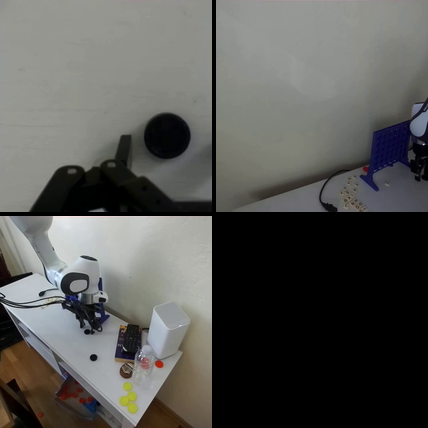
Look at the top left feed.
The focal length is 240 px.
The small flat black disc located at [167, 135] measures three centimetres across.
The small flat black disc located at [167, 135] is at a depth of sixteen centimetres.
